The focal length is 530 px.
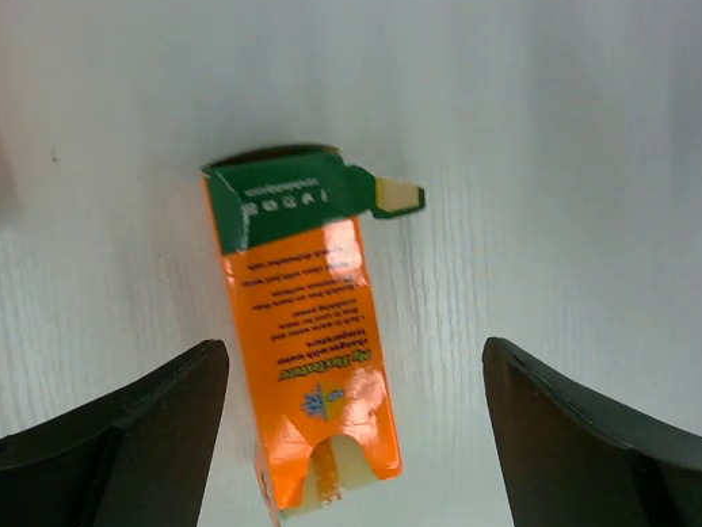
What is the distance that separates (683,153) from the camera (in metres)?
0.272

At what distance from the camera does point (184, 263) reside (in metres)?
0.229

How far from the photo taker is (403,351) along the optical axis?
0.252 meters

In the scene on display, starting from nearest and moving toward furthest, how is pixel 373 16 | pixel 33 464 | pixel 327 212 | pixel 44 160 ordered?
pixel 33 464 < pixel 327 212 < pixel 44 160 < pixel 373 16

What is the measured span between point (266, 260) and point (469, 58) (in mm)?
146

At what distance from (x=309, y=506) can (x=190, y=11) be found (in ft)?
0.652

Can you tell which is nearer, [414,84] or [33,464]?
[33,464]

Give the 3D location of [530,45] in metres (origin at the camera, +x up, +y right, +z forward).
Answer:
(0.102, 0.084, 0.251)

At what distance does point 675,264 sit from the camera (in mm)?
277

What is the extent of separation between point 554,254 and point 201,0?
0.198 m

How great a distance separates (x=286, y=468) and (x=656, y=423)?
12.0 cm

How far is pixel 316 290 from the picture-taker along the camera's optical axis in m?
0.170

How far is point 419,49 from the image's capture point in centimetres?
24.1

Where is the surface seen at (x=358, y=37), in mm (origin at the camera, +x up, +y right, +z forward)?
(99, 3, 235)

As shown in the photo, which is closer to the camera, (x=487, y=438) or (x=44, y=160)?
(x=44, y=160)

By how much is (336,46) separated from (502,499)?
0.236 metres

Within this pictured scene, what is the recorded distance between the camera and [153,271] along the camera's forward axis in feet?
0.745

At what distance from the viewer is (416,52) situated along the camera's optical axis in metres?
0.241

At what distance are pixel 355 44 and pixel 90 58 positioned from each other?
0.110 meters

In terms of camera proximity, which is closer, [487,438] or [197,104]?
[197,104]

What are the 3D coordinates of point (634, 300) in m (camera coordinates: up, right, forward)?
(-0.019, 0.148, 0.274)

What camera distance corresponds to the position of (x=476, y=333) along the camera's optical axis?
25.8cm

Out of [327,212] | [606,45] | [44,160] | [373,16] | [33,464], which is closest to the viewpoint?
[33,464]
